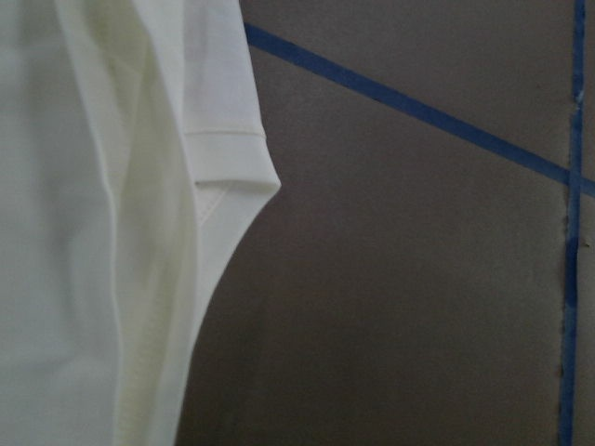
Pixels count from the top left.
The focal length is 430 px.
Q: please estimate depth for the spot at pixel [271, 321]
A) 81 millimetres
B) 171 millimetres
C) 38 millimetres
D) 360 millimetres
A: B
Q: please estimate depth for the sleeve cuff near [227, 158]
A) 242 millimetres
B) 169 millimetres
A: B
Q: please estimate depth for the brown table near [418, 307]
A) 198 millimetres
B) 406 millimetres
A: A
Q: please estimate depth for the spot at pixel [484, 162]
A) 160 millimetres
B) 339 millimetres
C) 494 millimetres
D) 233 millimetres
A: D
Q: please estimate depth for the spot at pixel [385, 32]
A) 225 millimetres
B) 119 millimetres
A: A
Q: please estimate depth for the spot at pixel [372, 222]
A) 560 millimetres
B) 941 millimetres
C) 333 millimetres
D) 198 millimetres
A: D
